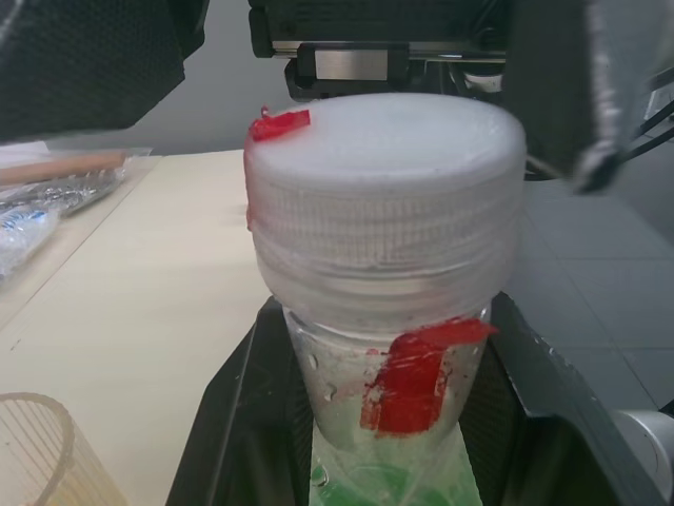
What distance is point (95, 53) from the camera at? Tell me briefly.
Close to 0.069 metres.

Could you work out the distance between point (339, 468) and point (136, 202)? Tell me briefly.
0.499 metres or so.

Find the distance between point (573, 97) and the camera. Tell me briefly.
0.055 metres.

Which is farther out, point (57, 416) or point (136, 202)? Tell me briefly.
I think point (136, 202).

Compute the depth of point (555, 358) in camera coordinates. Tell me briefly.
0.060 metres.

